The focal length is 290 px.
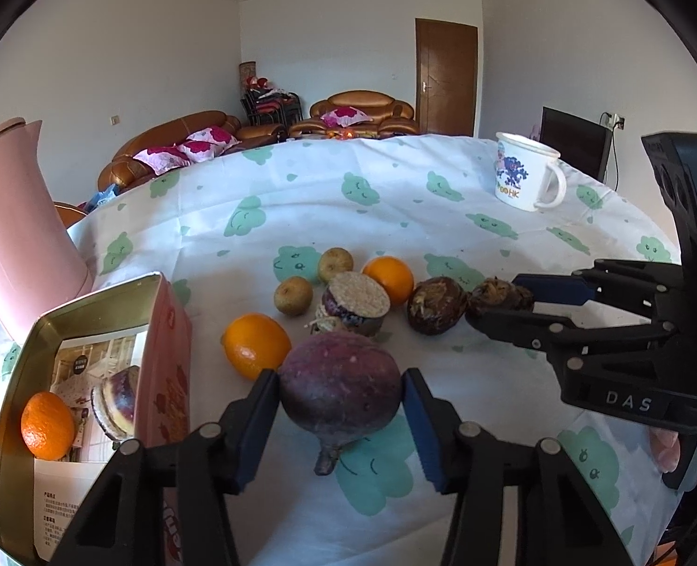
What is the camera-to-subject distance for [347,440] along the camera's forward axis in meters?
0.098

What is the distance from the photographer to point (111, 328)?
171 millimetres

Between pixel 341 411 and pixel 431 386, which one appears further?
pixel 431 386

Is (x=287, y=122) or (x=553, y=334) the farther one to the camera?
(x=287, y=122)

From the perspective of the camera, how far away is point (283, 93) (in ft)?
10.825

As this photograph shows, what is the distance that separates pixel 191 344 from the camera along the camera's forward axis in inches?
6.73

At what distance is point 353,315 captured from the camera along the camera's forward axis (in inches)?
5.63

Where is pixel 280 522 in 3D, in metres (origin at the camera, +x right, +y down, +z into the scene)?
(-0.030, 0.104, 0.091)

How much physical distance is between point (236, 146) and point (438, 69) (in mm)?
2950

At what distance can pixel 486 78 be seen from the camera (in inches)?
113.42

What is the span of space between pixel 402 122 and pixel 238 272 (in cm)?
342.7

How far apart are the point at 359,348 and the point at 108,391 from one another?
0.422 feet

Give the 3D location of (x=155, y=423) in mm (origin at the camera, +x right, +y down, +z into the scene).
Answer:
(-85, 60, 93)

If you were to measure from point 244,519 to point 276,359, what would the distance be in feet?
0.278

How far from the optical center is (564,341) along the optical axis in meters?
0.095

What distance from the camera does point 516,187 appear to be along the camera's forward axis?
0.327m

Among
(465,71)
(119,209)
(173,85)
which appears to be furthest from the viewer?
(465,71)
